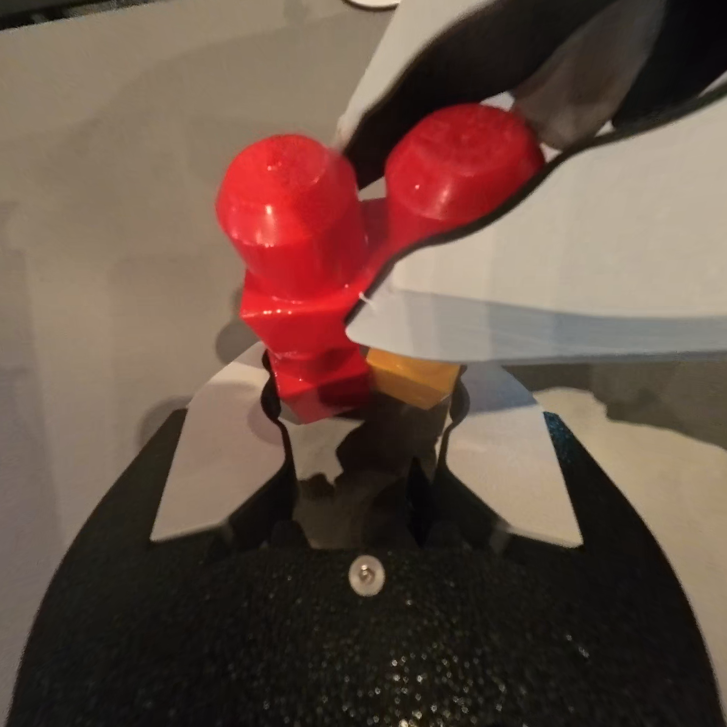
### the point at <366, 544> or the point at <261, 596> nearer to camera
the point at <261, 596>

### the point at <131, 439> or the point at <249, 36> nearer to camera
the point at <131, 439>

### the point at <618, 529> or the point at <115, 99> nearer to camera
the point at <618, 529>

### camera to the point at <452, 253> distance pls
~1.7 inches

